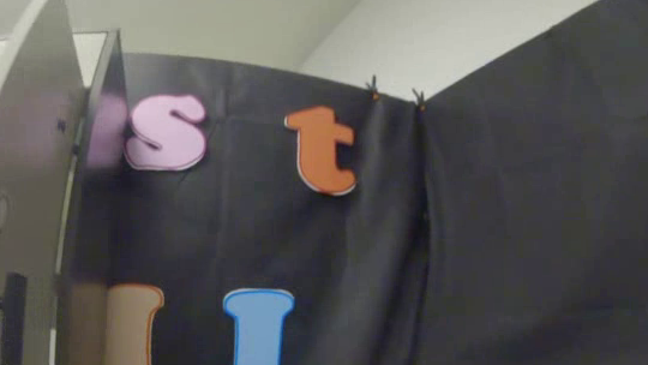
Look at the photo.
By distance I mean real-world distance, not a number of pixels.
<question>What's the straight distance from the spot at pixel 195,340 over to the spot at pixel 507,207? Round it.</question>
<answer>83 centimeters.</answer>
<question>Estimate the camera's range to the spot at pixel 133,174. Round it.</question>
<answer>81 centimeters.</answer>
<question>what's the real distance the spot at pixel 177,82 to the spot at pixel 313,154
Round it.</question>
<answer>43 centimeters.</answer>
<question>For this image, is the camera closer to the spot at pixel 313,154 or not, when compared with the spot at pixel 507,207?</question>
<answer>No.</answer>
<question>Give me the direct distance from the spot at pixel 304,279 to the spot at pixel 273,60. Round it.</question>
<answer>200 centimeters.</answer>
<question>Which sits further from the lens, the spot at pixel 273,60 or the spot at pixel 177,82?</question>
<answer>The spot at pixel 273,60.</answer>
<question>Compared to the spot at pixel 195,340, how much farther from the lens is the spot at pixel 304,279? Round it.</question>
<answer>18 centimeters.</answer>
